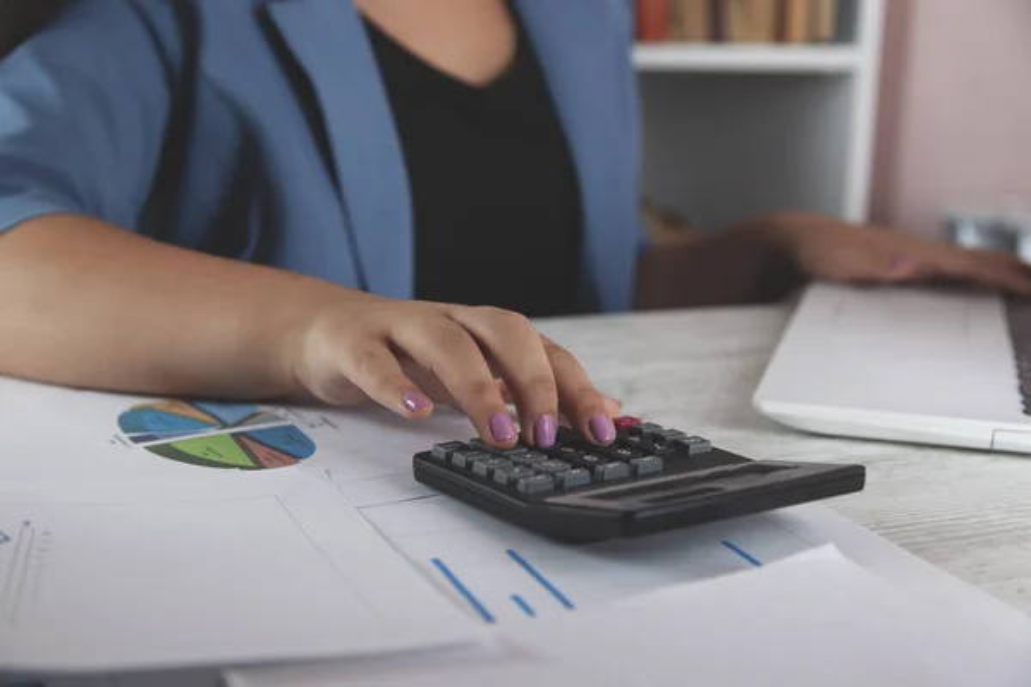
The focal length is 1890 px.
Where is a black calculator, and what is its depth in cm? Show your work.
Location: (622, 483)
Edge pixels: (416, 476), (863, 483)
Size in the image = √((863 − 416)² + (483 − 476)²) = 447 px
True size ≈ 18.5 cm
Depth = focal length × true size / size in the image = 1890 × 18.5 / 447 = 78.2 cm
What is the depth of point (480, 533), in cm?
77.8
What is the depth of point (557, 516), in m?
0.758
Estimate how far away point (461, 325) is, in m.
0.875
